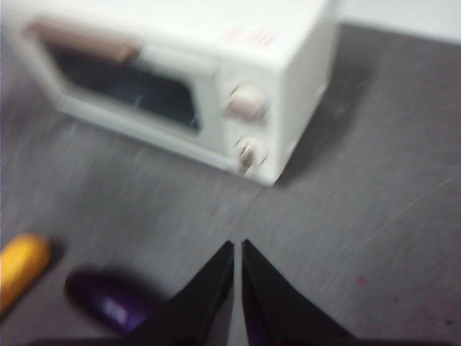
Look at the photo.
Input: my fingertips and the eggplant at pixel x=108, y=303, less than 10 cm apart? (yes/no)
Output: No
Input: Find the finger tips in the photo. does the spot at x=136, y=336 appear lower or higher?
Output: Lower
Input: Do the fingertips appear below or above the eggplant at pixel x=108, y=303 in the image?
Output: Above
